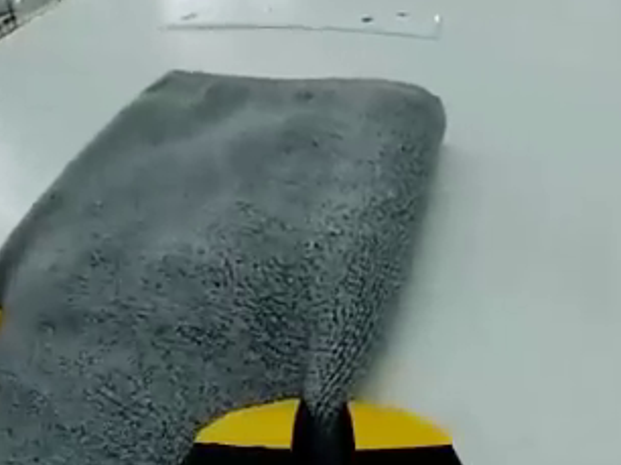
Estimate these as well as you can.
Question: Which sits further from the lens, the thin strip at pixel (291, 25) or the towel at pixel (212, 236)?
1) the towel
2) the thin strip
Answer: 2) the thin strip

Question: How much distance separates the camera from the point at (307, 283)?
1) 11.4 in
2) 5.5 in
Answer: 2) 5.5 in

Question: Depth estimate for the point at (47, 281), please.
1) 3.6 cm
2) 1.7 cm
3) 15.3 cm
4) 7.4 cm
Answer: 3) 15.3 cm

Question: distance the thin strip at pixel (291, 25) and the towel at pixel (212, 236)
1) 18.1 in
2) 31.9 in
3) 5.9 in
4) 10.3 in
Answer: 4) 10.3 in

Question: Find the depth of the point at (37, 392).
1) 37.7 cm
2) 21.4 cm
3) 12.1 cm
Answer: 3) 12.1 cm

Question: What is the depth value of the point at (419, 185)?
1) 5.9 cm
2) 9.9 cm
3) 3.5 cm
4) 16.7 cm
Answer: 4) 16.7 cm

